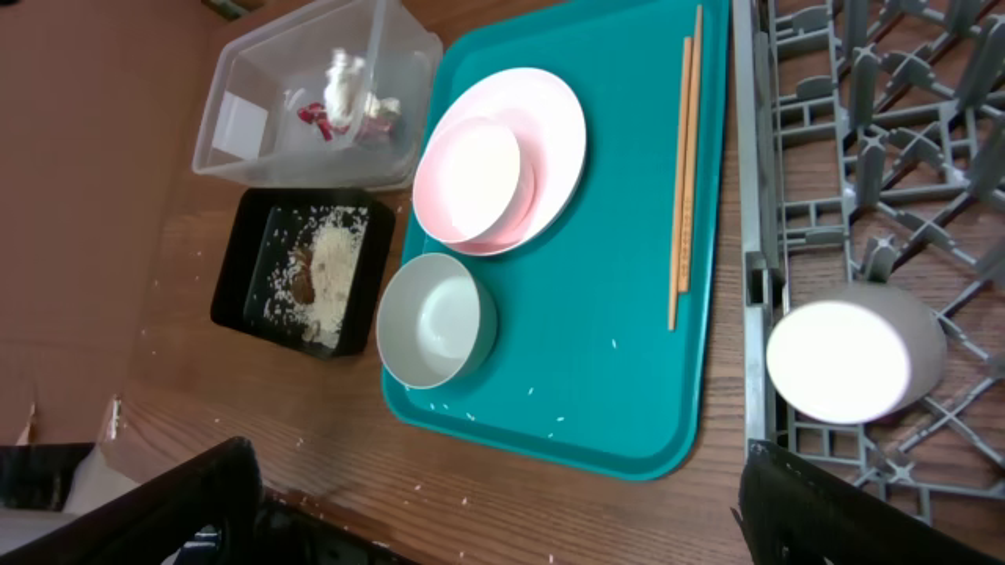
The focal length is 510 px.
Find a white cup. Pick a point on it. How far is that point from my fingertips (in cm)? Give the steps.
Where the fingertips would meet: pixel (496, 467), depth ~ 9.5 cm
White cup: pixel (856, 358), depth ~ 22.1 cm
Ahead = object depth - fingertip depth = 22.1 - 9.5 = 12.6 cm
Right of the fingertips ~ 15.7 cm
Down from the fingertips ~ 0.0 cm
Total distance = sqrt(ahead**2 + right**2 + down**2) = sqrt(12.6**2 + 15.7**2 + 0.0**2) = 20.1 cm
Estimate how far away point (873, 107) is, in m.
0.324
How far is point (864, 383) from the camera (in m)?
0.220
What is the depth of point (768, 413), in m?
0.250
